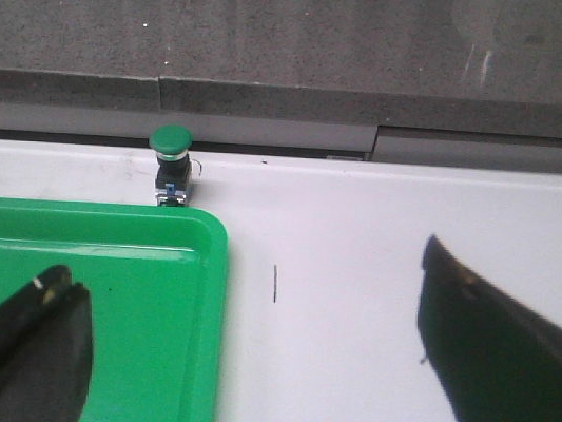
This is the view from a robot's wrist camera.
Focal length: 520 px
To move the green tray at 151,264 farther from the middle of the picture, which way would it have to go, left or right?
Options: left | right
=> left
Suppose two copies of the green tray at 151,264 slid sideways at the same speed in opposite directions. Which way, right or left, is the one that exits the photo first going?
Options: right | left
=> left
